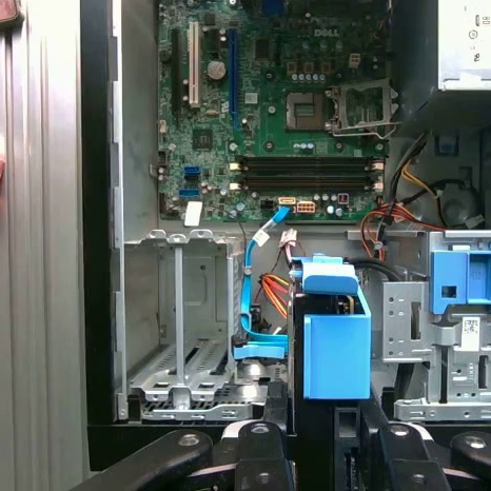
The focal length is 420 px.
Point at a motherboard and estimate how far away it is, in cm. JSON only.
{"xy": [277, 98], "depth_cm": 44.5}
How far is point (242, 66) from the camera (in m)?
0.444
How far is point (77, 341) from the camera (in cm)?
47.2
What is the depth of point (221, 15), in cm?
44.2
